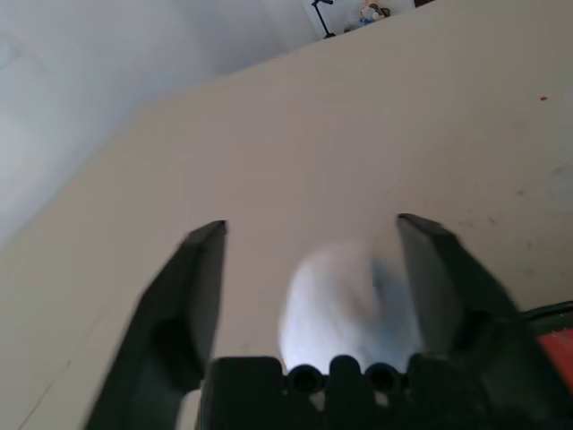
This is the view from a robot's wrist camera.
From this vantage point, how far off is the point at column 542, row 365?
6.6 cm
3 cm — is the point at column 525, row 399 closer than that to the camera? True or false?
false
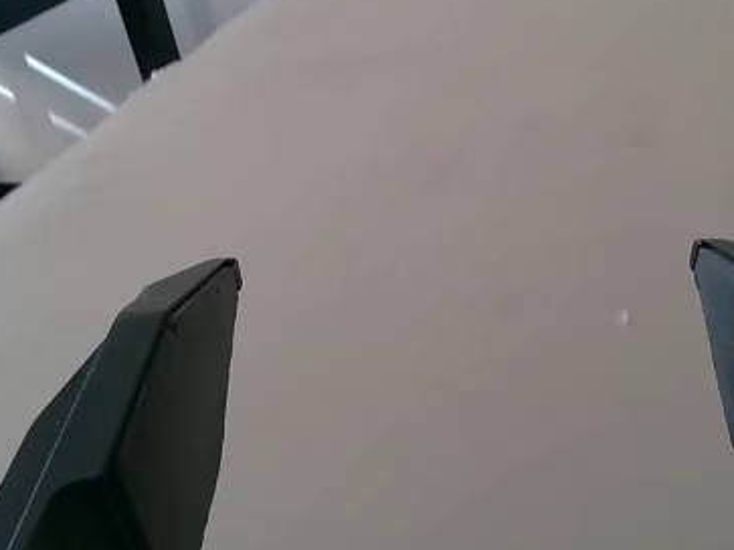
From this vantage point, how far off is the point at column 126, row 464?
8.3 cm
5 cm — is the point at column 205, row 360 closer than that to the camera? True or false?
false
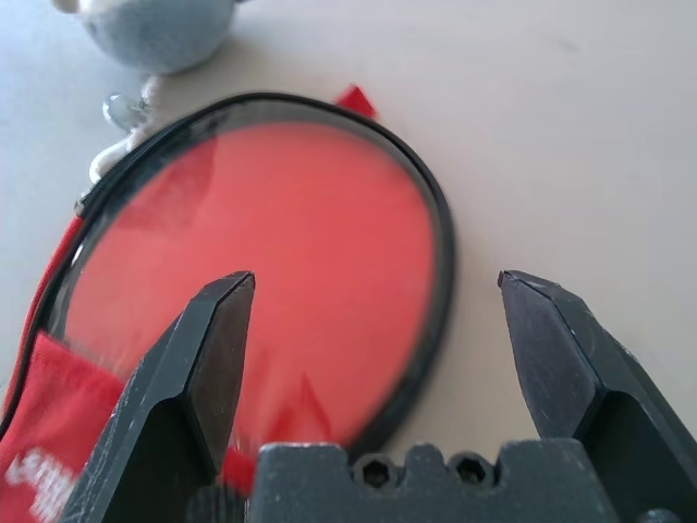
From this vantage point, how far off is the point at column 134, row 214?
21.0 cm
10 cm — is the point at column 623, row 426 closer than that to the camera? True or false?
true
